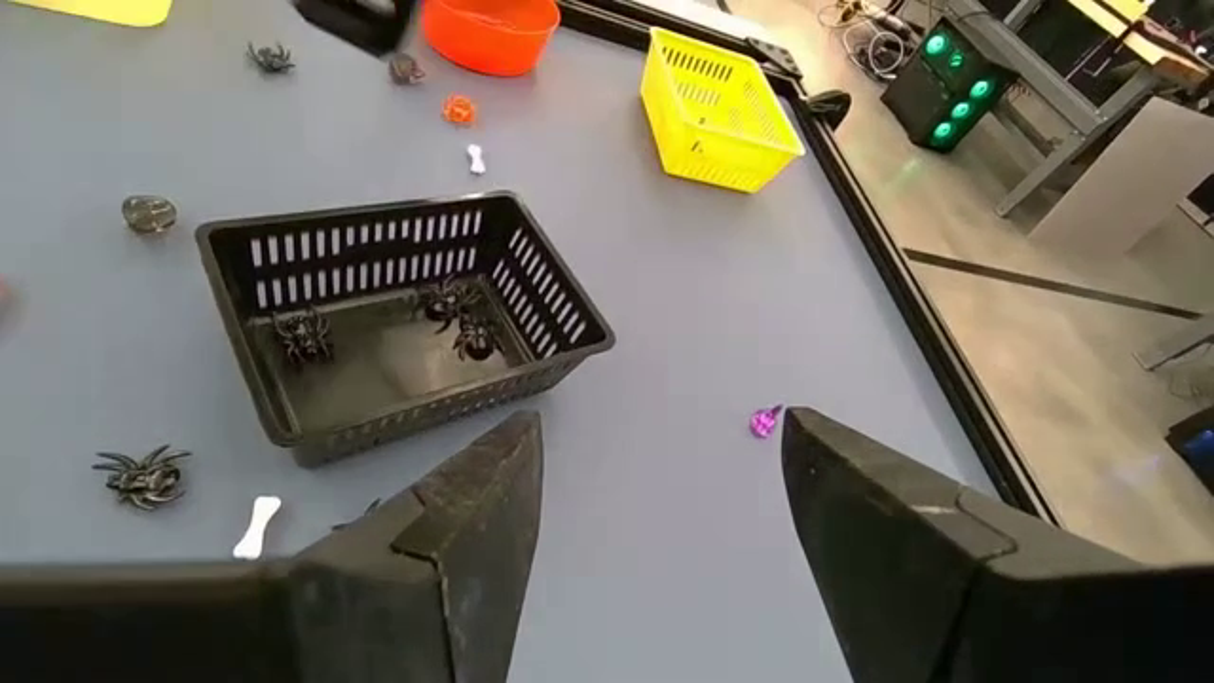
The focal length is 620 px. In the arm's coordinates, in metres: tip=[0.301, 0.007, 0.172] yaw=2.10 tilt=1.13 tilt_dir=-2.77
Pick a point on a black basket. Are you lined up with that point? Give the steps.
Black basket: at (387, 312)
Where the gripper would land if lowered vertically: below the image
Gap right in the image ≈ -0.072 m
Gap up in the image ≈ 0.171 m
Image right, in the arm's axes = (cos(yaw), sin(yaw)) = (cos(2.10), sin(2.10)) = (-0.505, 0.863)
Image up, in the arm's axes = (-sin(yaw), cos(yaw)) = (-0.863, -0.505)
Move = gap right × image right + gap up × image up = -0.072 × (-0.505, 0.863) + 0.171 × (-0.863, -0.505) = (-0.111, -0.148) m
Goal = tip + move = (0.301, 0.007) + (-0.111, -0.148) = (0.190, -0.141) m
Length of the move = √((-0.111)² + (-0.148)²) = 0.185 m
Lined up (within 0.02 m)? 0.185 ≥ 0.02, so no
